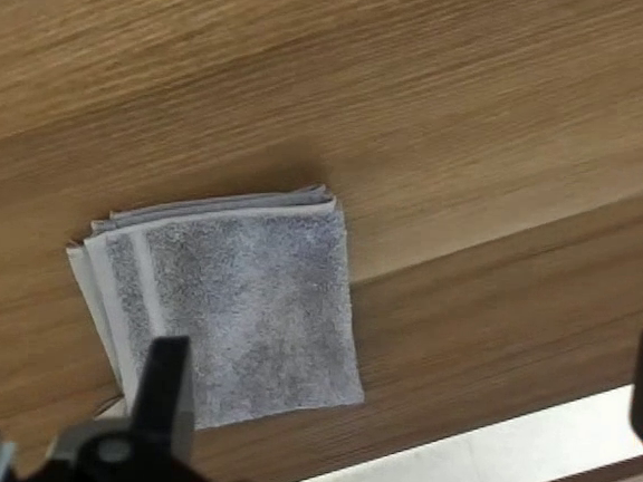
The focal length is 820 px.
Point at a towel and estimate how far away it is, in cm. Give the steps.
Location: (257, 307)
Edges: (98, 330), (350, 291)
Apparent size = sqrt((350 - 98)**2 + (330 - 291)**2) = 255 px
Actual size ~ 17.3 cm
Depth = focal length * actual size / apparent size = 820 * 17.3 / 255 = 55.6 cm
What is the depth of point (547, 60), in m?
0.508
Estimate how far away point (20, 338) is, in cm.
57.7
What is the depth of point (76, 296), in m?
0.563
